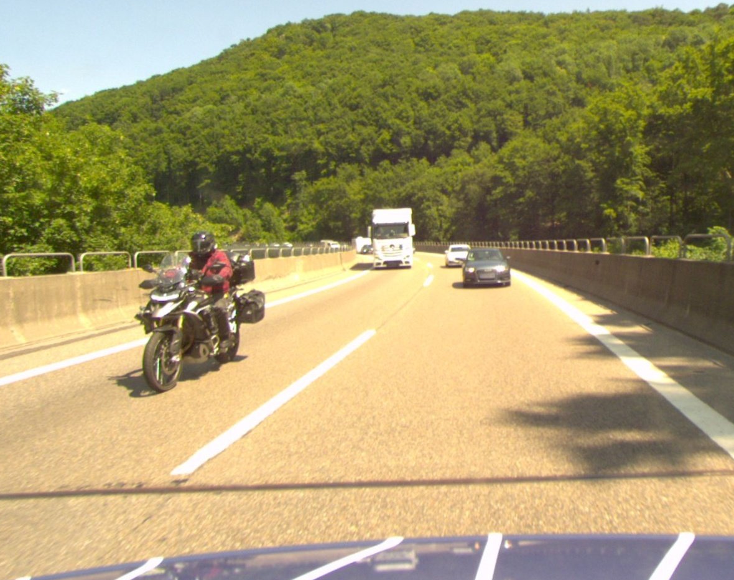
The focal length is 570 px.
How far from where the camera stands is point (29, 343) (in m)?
11.5

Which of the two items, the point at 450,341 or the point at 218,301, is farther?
the point at 450,341

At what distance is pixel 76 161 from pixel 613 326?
669 inches

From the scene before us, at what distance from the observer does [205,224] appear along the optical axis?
31.0 metres

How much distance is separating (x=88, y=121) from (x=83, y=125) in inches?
9.9

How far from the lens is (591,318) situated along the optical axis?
1039cm

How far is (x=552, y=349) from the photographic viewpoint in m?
7.82

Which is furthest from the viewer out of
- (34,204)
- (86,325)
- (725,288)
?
(34,204)

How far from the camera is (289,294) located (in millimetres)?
21571

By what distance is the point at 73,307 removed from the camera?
1267cm

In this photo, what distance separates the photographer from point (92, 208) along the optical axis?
75.8ft

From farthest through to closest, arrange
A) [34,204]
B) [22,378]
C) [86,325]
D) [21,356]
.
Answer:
[34,204]
[86,325]
[21,356]
[22,378]

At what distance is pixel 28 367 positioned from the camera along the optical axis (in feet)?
33.1

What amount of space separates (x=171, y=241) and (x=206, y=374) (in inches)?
878

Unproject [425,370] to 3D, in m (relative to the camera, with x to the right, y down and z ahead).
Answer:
(0.88, 1.06, 7.59)

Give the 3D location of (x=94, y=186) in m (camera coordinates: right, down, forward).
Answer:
(-8.33, -3.44, 20.70)

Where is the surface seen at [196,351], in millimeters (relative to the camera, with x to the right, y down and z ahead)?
(-1839, 687, 7314)

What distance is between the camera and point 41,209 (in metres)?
21.4

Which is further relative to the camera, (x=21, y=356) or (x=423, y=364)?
(x=21, y=356)

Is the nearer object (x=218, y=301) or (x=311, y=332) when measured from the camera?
(x=218, y=301)

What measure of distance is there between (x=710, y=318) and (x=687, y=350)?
1.97ft

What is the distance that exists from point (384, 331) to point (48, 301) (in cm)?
610

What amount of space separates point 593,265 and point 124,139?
779 inches
